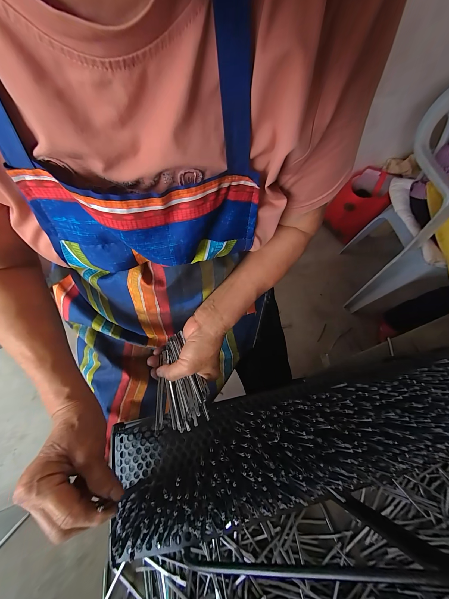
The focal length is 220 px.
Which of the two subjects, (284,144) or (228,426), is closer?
(284,144)

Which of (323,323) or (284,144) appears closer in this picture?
(284,144)

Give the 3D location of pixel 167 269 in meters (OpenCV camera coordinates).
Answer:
(-0.075, -0.039, 0.281)

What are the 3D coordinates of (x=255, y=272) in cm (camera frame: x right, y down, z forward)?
(4.4, -3.8, 31.0)

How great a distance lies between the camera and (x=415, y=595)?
1.005 feet

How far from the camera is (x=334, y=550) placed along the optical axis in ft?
1.065

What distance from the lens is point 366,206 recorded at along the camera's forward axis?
1.133 metres

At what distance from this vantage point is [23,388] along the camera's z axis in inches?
32.37

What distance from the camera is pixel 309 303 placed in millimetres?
1097

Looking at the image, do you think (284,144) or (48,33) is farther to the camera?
(284,144)

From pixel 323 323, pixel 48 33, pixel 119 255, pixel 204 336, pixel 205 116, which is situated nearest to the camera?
pixel 48 33

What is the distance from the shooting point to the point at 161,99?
136mm

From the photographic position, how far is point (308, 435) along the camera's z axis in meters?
0.283

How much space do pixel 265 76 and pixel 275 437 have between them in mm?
353

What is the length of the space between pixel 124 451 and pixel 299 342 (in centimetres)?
88.0

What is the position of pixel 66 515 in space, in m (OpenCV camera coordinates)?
(-0.136, 0.186, 0.187)

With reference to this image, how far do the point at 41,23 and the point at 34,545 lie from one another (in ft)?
1.801

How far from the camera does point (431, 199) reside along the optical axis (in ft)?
2.239

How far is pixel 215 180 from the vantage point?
0.587 ft

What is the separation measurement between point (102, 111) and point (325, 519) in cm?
56.1

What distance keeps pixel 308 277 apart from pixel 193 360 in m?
1.016

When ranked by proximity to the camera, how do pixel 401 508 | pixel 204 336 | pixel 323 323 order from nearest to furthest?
pixel 204 336
pixel 401 508
pixel 323 323

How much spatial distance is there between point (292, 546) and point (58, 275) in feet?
1.833
